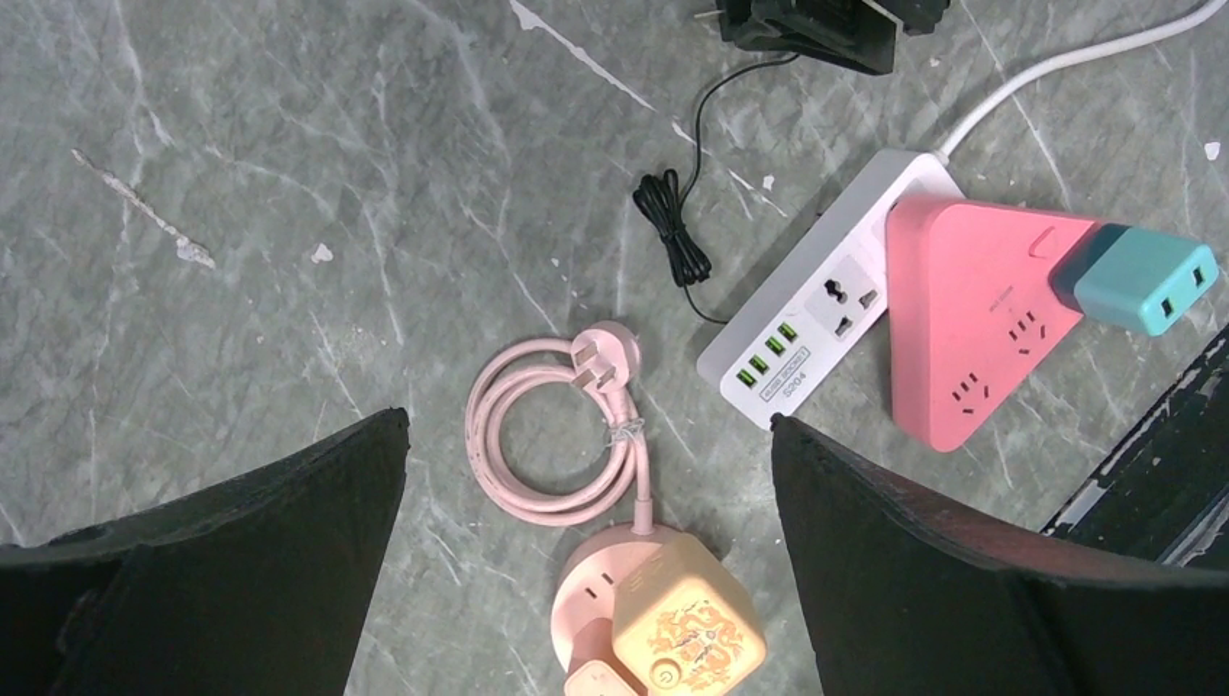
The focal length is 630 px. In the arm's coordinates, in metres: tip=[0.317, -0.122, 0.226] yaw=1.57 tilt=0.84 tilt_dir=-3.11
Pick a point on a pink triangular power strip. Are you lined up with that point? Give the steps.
Pink triangular power strip: at (978, 315)
Going straight down, the gripper lands at: (614, 367)
Gap right in the picture ≈ 0.181 m
Gap up in the picture ≈ 0.029 m
Picture right, in the arm's axes = (cos(yaw), sin(yaw)) = (cos(1.57), sin(1.57)) = (0.001, 1.000)
Picture up, in the arm's axes = (-sin(yaw), cos(yaw)) = (-1.000, 0.001)
Move = gap right * picture right + gap up * picture up = 0.181 * (0.001, 1.000) + 0.029 * (-1.000, 0.001) = (-0.029, 0.181) m
Goal = tip + move = (0.317, -0.122) + (-0.029, 0.181) = (0.288, 0.059) m
Length of the move = sqrt((-0.029)^2 + 0.181^2) = 0.183 m
Lined up (within 0.02 m)? 0.183 >= 0.02, so no
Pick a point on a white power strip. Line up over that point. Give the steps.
White power strip: at (816, 305)
Going straight down, the gripper lands at: (614, 367)
Gap right in the picture ≈ 0.102 m
Gap up in the picture ≈ 0.034 m
Picture right, in the arm's axes = (cos(yaw), sin(yaw)) = (cos(1.57), sin(1.57)) = (0.001, 1.000)
Picture up, in the arm's axes = (-sin(yaw), cos(yaw)) = (-1.000, 0.001)
Move = gap right * picture right + gap up * picture up = 0.102 * (0.001, 1.000) + 0.034 * (-1.000, 0.001) = (-0.034, 0.102) m
Goal = tip + move = (0.317, -0.122) + (-0.034, 0.102) = (0.283, -0.020) m
Length of the move = sqrt((-0.034)^2 + 0.102^2) = 0.108 m
Lined up before moving (within 0.02 m)? 0.108 >= 0.02, so no
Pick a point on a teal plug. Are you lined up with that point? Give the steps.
Teal plug: at (1150, 276)
Going straight down, the gripper lands at: (614, 367)
Gap right in the picture ≈ 0.238 m
Gap up in the picture ≈ 0.047 m
Picture right, in the arm's axes = (cos(yaw), sin(yaw)) = (cos(1.57), sin(1.57)) = (0.001, 1.000)
Picture up, in the arm's axes = (-sin(yaw), cos(yaw)) = (-1.000, 0.001)
Move = gap right * picture right + gap up * picture up = 0.238 * (0.001, 1.000) + 0.047 * (-1.000, 0.001) = (-0.047, 0.238) m
Goal = tip + move = (0.317, -0.122) + (-0.047, 0.238) = (0.270, 0.116) m
Length of the move = sqrt((-0.047)^2 + 0.238^2) = 0.243 m
Lined up (within 0.02 m)? 0.243 >= 0.02, so no
